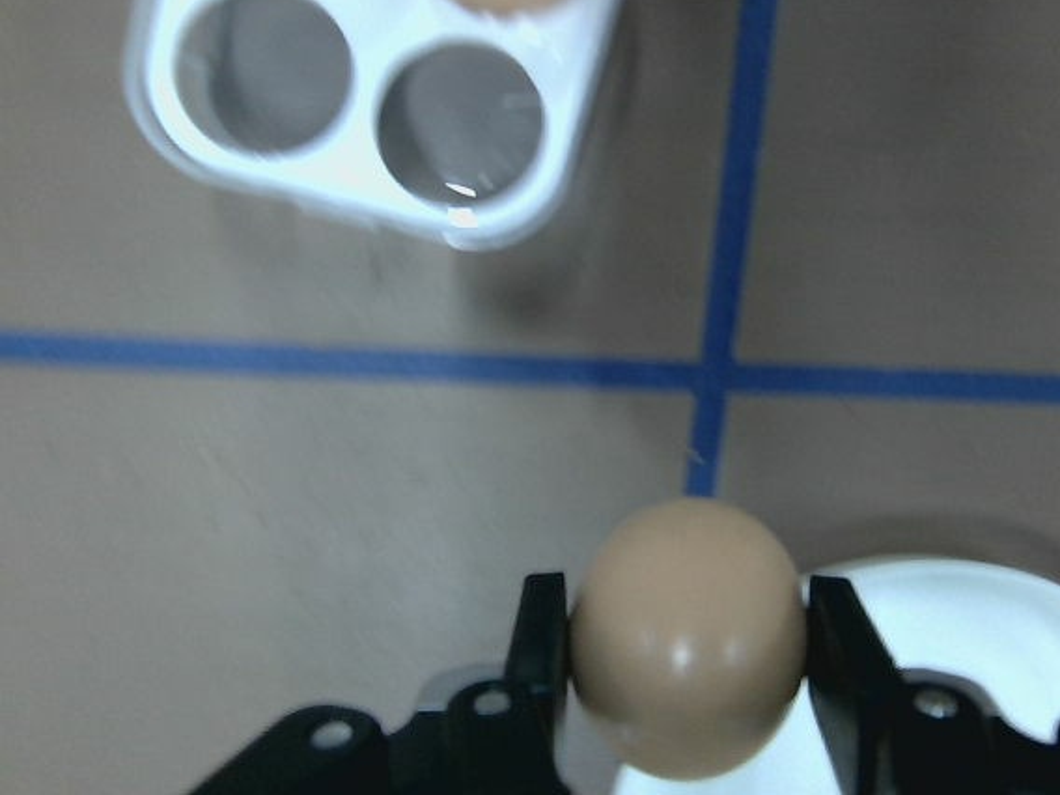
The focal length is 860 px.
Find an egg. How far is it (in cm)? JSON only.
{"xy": [689, 637], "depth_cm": 12.9}
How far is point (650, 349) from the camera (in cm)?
25.1
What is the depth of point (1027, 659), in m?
0.280
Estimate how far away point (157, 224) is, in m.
0.234
